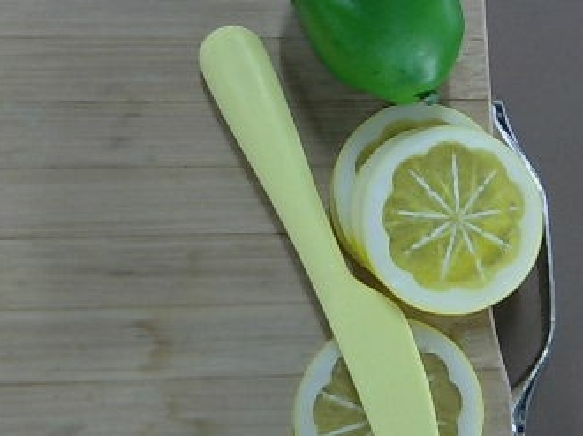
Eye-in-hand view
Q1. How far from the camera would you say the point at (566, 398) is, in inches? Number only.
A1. 10.8

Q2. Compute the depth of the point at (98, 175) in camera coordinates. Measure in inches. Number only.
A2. 10.9

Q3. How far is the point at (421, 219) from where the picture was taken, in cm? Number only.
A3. 25.4

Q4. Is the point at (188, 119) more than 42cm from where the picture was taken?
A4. No

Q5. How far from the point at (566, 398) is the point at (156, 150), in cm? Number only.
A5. 16.2

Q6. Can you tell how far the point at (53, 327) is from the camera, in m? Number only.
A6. 0.272

